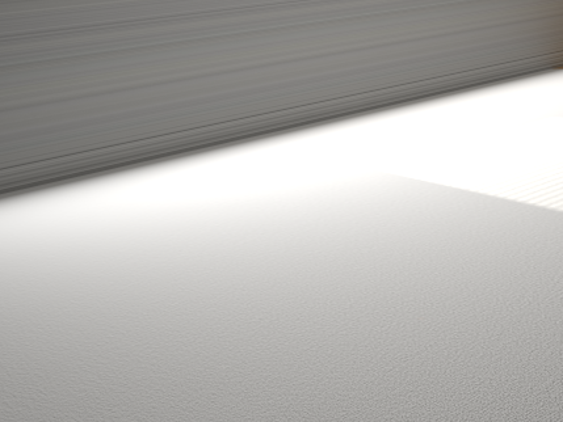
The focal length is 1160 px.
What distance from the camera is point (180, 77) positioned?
508 centimetres

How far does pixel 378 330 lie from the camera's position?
8.27 feet

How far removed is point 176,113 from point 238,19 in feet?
1.78

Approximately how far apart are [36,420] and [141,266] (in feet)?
3.47

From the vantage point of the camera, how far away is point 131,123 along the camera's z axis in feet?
16.2

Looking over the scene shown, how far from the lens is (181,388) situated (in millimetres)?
2315

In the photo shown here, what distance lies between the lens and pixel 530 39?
6.78 metres

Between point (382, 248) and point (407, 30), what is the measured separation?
305 cm

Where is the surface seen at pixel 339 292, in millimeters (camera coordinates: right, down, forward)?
(141, 198, 2828)

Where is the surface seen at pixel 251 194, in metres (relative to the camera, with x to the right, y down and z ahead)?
(-0.10, -0.06, 4.09)

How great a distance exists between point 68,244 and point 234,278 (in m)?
0.78

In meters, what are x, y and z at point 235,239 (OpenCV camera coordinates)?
(-0.13, 0.08, 3.47)

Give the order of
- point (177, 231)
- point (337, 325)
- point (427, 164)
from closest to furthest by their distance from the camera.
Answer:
point (337, 325), point (177, 231), point (427, 164)

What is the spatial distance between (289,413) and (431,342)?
42 centimetres

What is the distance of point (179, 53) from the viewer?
5.06 metres

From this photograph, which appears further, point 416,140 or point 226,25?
point 226,25

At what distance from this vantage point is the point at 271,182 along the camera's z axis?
426 cm

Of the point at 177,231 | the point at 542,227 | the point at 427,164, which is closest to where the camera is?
the point at 542,227

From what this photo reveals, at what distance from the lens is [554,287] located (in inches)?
106

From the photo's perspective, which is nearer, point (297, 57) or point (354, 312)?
point (354, 312)

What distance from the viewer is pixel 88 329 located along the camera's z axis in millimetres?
2755

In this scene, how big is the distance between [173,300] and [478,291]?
751mm

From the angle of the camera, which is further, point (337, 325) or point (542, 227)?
point (542, 227)
